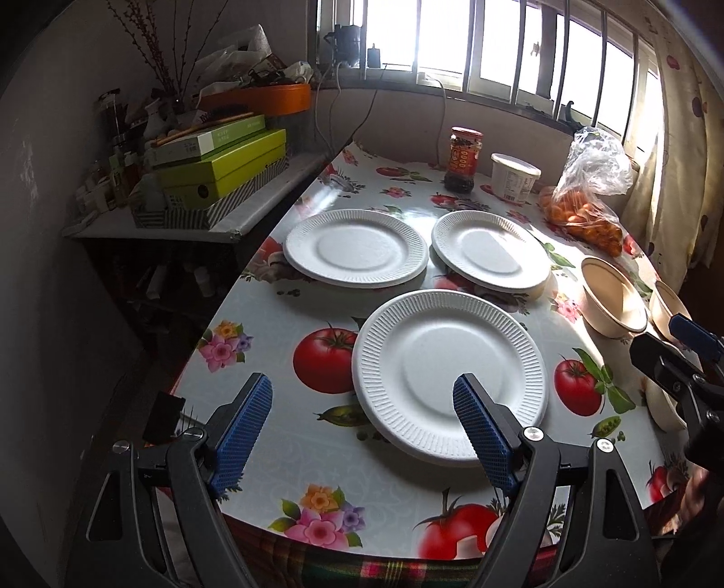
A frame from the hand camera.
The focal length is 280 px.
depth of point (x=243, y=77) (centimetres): 47.7
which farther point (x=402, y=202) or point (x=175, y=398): point (x=402, y=202)
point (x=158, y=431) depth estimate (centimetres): 16.7
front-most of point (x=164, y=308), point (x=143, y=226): point (x=143, y=226)
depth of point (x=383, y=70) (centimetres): 55.6
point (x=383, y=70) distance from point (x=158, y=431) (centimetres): 86.4
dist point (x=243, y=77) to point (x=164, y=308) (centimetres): 65.8
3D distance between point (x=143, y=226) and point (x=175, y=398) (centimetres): 42.6
